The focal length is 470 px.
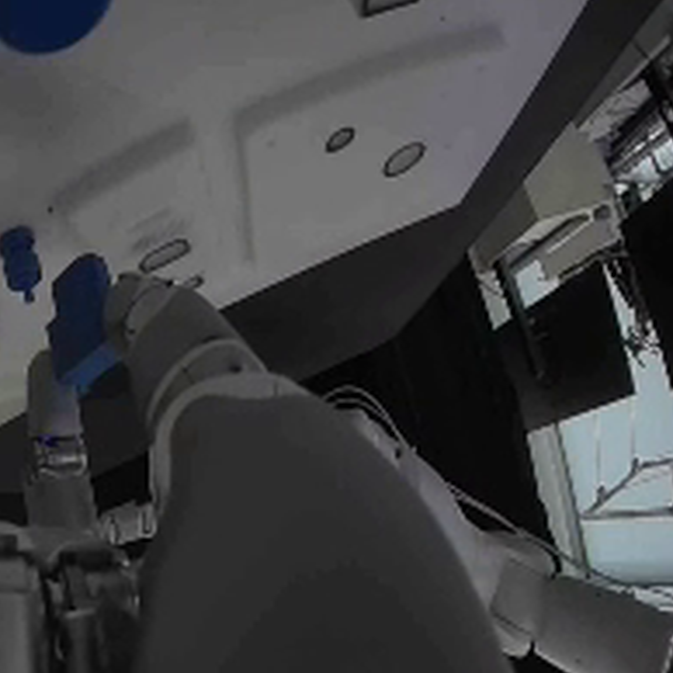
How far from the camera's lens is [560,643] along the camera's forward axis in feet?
1.63

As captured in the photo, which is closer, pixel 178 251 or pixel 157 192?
pixel 157 192

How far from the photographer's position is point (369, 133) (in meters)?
0.20

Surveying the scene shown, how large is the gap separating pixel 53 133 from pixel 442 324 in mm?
1658

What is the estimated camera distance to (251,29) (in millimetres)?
132

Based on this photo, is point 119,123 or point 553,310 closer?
point 119,123

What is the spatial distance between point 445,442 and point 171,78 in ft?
5.00

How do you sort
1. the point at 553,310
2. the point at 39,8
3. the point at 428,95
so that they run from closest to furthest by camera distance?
the point at 39,8 → the point at 428,95 → the point at 553,310

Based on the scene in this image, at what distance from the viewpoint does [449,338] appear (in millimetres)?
1699

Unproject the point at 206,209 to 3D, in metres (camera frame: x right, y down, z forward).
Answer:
(-0.051, -0.043, 0.190)

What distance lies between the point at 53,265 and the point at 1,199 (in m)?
0.05

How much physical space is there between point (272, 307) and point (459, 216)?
16.2 cm

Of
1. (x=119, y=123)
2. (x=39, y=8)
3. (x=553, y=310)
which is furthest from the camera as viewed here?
(x=553, y=310)

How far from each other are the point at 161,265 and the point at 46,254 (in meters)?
0.06

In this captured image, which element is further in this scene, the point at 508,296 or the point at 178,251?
the point at 508,296

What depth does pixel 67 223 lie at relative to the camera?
0.15 m

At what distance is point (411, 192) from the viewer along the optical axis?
10.97 inches

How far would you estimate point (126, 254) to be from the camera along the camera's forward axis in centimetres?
18.1

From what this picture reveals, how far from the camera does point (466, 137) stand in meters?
0.25

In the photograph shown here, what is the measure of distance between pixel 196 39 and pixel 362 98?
7.2cm

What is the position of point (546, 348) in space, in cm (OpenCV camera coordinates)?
(73.6, 0.5, 163.4)

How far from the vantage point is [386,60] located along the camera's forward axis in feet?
0.56

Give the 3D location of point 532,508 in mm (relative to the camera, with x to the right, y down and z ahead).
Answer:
(670, 407, 1501)
